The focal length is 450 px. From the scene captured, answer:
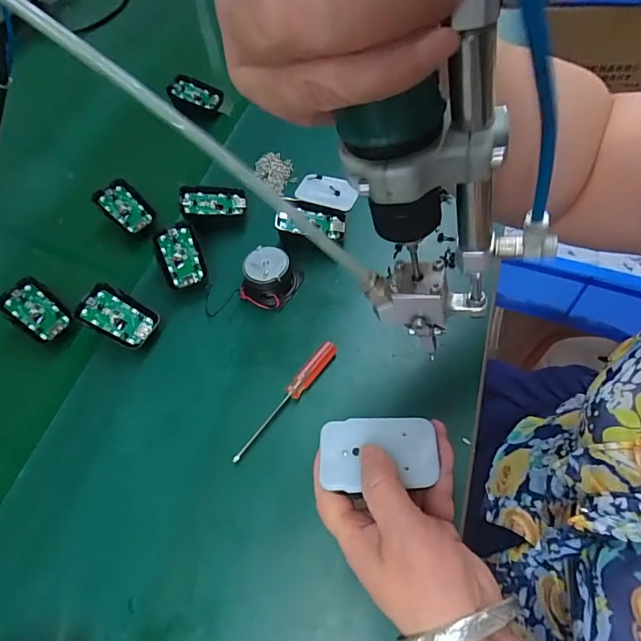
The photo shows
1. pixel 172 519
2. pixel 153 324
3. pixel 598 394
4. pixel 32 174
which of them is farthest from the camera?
pixel 32 174

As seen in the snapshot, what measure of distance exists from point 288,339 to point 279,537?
0.557ft

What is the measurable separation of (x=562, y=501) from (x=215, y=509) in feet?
0.794

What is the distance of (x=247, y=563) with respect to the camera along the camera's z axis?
12.72 inches

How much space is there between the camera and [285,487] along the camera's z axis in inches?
13.68

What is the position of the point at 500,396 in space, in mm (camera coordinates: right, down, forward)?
(203, 86, 509)

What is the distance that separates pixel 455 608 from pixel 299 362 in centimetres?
23.6

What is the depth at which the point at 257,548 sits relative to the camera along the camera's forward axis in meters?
0.327

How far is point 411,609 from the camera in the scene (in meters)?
0.211

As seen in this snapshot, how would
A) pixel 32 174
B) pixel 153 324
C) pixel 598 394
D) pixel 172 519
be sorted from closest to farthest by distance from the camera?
1. pixel 598 394
2. pixel 172 519
3. pixel 153 324
4. pixel 32 174

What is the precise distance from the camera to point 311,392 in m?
0.388

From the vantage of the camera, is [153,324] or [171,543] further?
[153,324]

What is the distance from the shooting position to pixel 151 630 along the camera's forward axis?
308 millimetres

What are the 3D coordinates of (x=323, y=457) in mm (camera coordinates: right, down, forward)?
(2, 84, 276)

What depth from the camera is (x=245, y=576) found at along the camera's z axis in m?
0.319

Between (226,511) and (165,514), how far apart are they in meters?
0.048

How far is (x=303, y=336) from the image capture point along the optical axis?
0.425 metres

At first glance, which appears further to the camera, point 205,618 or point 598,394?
point 205,618

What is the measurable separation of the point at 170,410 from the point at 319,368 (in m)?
0.133

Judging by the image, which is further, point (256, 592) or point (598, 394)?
point (256, 592)

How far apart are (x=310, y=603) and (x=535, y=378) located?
366 mm

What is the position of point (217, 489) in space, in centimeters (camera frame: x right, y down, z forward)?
(-8.0, 13.1, 35.2)

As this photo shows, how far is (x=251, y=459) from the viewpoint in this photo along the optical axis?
36.0cm
